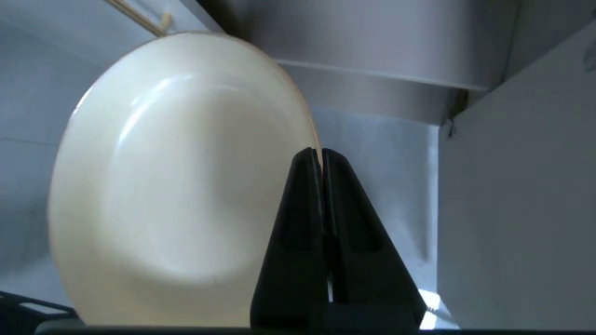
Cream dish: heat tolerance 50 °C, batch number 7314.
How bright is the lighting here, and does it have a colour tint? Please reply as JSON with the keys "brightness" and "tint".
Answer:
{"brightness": "dim", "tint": "cool bluish"}
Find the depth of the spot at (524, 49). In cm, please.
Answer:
35.5
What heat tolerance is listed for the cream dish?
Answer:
The cream dish's listed heat tolerance is 50 °C.
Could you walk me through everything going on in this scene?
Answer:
A cream-coloured round plate or shallow dish is seen up close, with the dark, tapered fingers of a gripper at its rim. Around it are plain grey and bluish surfaces, including a flat panel on the right and a ledge-like structure at the top. A thin tan, stick-like piece pokes in near the top left.
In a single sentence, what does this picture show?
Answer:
A black gripper is at the edge of a round, cream-coloured dish, with grey panels and surfaces around it.
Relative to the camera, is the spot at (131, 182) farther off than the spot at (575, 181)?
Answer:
Nope.
